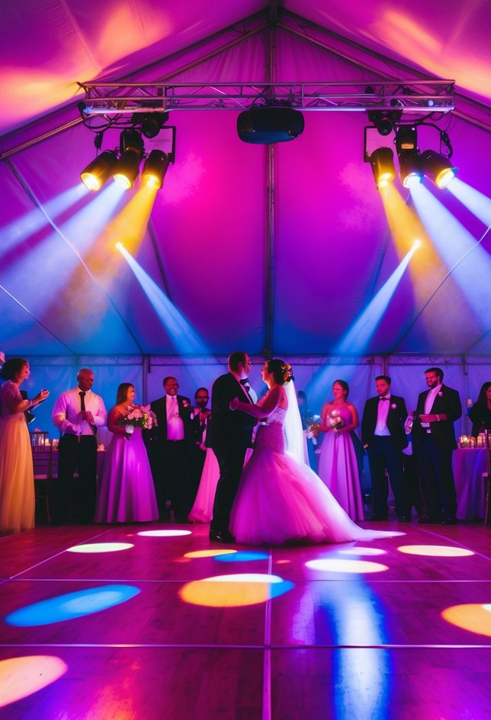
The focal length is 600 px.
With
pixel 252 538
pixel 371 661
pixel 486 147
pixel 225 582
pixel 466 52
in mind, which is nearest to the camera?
pixel 371 661

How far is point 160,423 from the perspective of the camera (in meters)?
7.10

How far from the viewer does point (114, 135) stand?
7.73m

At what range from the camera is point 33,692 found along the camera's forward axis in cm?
176

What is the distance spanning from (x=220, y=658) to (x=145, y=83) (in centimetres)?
586

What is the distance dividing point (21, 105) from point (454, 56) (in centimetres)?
434

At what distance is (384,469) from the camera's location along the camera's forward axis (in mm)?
6780

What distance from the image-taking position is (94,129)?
6715mm

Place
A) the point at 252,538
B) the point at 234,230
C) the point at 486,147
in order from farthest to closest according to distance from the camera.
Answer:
the point at 234,230 > the point at 486,147 > the point at 252,538

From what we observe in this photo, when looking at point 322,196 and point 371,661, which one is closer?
point 371,661

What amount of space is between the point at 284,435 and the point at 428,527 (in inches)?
75.2

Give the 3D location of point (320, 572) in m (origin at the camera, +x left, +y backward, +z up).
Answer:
(-0.42, -3.42, -1.18)

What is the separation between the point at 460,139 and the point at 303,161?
2.02m

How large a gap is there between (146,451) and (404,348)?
5868 millimetres

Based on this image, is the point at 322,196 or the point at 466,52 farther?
the point at 322,196

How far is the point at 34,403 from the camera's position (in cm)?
575

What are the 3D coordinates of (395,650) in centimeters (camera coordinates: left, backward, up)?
(-51, -208, -98)

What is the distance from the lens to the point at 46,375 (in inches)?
448

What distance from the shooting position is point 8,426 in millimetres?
5637

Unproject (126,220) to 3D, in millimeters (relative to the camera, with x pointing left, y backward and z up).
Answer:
(1701, -8662, 2010)

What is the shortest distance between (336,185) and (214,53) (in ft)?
7.68

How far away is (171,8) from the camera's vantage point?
586cm
